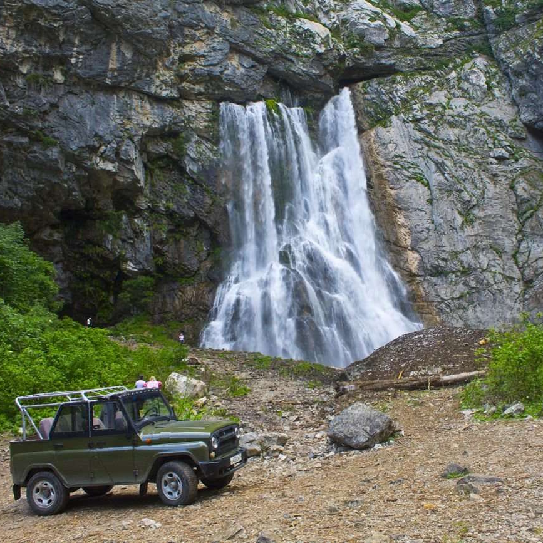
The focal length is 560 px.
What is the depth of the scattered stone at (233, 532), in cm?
544.5
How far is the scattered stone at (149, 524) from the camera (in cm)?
624.2
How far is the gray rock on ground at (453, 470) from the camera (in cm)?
681.4
